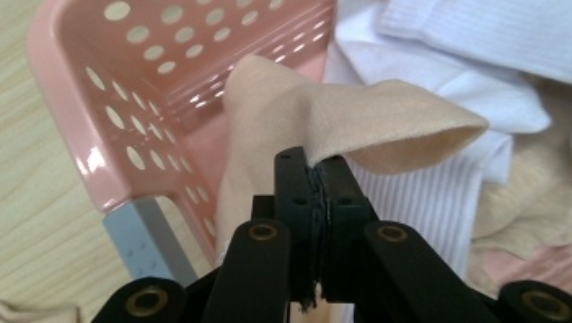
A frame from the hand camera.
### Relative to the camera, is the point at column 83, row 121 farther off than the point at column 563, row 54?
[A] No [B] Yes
A

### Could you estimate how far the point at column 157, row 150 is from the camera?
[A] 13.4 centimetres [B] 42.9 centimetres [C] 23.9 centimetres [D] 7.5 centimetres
A

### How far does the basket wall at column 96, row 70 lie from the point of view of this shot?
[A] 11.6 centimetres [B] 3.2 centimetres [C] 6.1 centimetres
A

